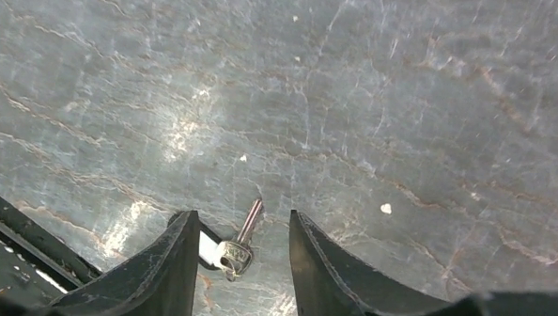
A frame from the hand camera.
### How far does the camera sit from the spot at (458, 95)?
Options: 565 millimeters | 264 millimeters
264 millimeters

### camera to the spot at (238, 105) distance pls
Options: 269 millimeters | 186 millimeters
269 millimeters

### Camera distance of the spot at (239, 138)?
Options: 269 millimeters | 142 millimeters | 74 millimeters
269 millimeters

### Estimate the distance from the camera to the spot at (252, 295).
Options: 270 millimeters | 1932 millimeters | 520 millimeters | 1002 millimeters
270 millimeters

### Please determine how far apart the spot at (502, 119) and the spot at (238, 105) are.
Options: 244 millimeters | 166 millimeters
166 millimeters

